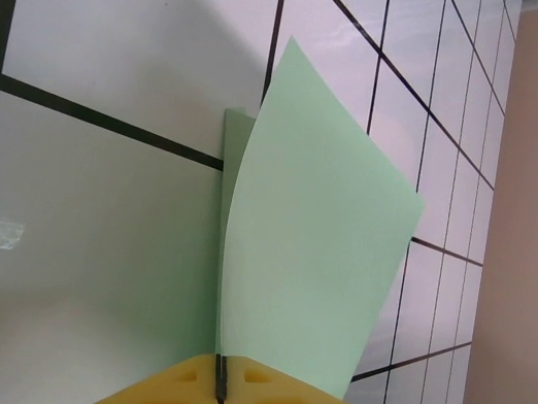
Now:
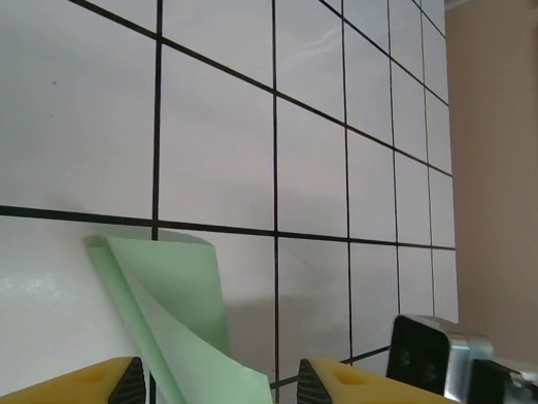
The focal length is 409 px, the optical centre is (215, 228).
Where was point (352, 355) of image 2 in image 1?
[392, 362]
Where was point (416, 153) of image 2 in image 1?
[474, 157]
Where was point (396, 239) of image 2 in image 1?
[444, 245]
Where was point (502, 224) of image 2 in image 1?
[534, 248]
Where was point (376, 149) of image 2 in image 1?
[446, 145]
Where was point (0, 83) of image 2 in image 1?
out of view
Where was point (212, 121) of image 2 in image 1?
[323, 65]
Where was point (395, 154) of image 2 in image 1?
[459, 154]
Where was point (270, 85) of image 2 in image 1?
[378, 41]
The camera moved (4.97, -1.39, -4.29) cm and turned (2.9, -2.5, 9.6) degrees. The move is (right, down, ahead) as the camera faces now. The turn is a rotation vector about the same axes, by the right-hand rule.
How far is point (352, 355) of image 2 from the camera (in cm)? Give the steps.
Match in image 1: (392, 362)
Lens distortion: small
Without the rotation = (392, 362) rotated by (-2.9, 2.5, -9.6) degrees = (439, 354)
Parallax in x = 439 - 352 = 87 px
Pixels from centre = 439 - 215 = 224 px
Depth = (focal length * move right - pixels from centre * move ahead) / parallax = (409 * 4.97 - 224 * (-4.29)) / 87 = (2032.73 - (-960.96)) / 87 = 2993.69 / 87 = 34.4 cm
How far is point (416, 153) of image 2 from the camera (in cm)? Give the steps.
Match in image 1: (474, 157)
Lens distortion: small
Without the rotation = (474, 157) rotated by (-2.9, 2.5, -9.6) degrees = (483, 132)
Parallax in x = 483 - 416 = 67 px
Pixels from centre = 483 - 215 = 268 px
Depth = (focal length * move right - pixels from centre * move ahead) / parallax = (409 * 4.97 - 268 * (-4.29)) / 67 = (2032.73 - (-1149.72)) / 67 = 3182.45 / 67 = 47.5 cm
